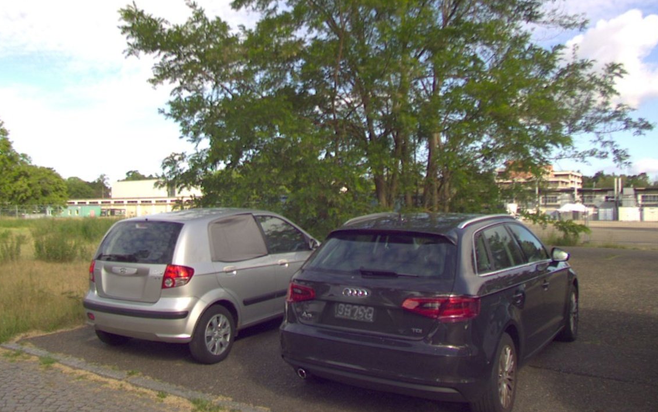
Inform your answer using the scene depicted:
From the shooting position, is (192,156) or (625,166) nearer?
(192,156)

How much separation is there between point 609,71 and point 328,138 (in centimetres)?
507

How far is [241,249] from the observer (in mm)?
6116

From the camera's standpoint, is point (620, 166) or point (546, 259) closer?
point (546, 259)

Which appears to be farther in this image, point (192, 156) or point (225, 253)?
point (192, 156)

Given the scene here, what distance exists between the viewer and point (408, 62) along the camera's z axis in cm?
883

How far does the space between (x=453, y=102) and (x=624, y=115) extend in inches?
230

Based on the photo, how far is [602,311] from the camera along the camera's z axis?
8.22 meters

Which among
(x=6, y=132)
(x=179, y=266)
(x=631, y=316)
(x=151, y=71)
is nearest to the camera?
(x=179, y=266)

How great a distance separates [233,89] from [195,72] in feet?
3.33

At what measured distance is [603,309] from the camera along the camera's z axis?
835 cm

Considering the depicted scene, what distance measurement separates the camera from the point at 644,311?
27.0 feet

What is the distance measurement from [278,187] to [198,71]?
7.89 ft

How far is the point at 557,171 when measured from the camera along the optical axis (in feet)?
40.2

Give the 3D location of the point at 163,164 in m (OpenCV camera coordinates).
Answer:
(-3.11, -0.76, 10.67)

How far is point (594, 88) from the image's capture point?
1084cm

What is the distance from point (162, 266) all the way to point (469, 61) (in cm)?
700

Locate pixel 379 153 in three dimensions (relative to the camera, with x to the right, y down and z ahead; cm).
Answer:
(87, -93, 1077)

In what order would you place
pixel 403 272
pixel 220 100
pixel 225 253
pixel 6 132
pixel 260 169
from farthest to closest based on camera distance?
pixel 6 132 → pixel 260 169 → pixel 220 100 → pixel 225 253 → pixel 403 272

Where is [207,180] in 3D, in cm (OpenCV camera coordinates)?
(-239, -48, 1116)

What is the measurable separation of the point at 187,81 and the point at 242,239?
6.43 m

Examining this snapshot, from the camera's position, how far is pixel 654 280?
1126 centimetres

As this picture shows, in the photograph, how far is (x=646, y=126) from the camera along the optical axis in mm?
13831
